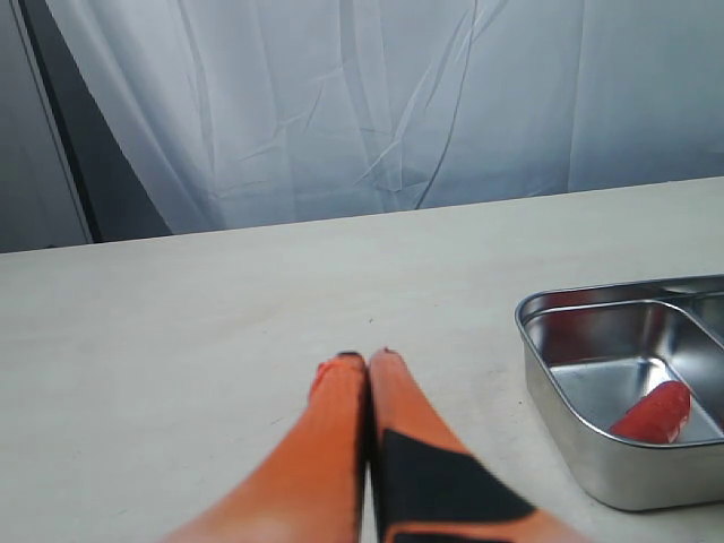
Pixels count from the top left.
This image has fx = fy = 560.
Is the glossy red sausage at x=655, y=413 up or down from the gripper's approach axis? Down
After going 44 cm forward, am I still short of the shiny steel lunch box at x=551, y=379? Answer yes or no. No
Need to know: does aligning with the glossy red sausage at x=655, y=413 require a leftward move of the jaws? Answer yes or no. No
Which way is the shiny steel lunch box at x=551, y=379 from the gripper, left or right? Right
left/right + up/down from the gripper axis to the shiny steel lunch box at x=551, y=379 0.114 m to the right, 0.123 m down
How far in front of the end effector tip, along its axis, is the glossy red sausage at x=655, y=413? 0.189 m
